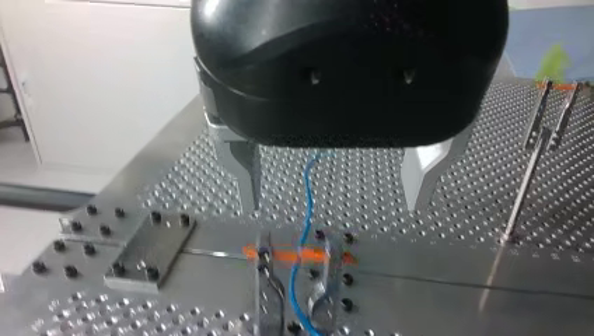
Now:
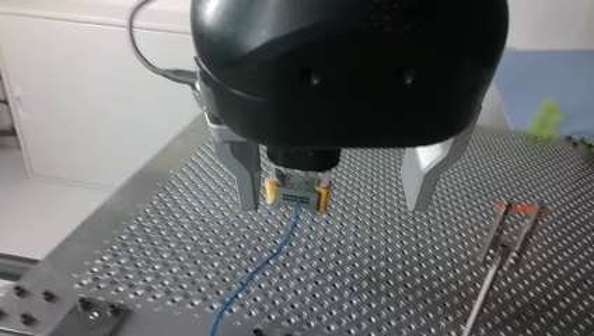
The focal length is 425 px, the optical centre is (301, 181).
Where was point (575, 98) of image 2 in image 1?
[575, 48]
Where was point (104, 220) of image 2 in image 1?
[154, 157]
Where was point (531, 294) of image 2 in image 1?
[561, 199]
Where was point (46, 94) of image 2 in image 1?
[52, 78]
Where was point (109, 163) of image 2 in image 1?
[118, 145]
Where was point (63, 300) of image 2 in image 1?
[135, 215]
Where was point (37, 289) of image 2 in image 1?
[106, 209]
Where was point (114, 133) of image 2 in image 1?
[121, 114]
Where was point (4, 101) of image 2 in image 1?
[7, 90]
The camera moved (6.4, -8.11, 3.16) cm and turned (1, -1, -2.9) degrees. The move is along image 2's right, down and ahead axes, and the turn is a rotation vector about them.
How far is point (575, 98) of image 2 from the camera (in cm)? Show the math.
Same point in image 1: (575, 48)
Lens distortion: small
Without the rotation = (575, 48) rotated by (-1, 1, 2.9) degrees = (590, 69)
Disparity in y = 69 − 98 = -29 px
Pixels from centre = 69 − 181 = -112 px
Depth = (focal length × move down − pixels from centre × move ahead) ÷ disparity = (425 × (-8.11) − (-112) × 3.16) ÷ (-29) = (-3446.75 − (-353.92)) ÷ (-29) = -3092.83 ÷ (-29) = 106.6 cm
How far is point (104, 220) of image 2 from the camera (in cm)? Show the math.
Same point in image 1: (154, 157)
Lens distortion: small
Without the rotation = (154, 157) rotated by (-1, 1, 2.9) degrees = (164, 157)
Disparity in y = 157 − 220 = -63 px
Pixels from centre = 157 − 181 = -24 px
Depth = (focal length × move down − pixels from centre × move ahead) ÷ disparity = (425 × (-8.11) − (-24) × 3.16) ÷ (-63) = (-3446.75 − (-75.84)) ÷ (-63) = -3370.91 ÷ (-63) = 53.5 cm
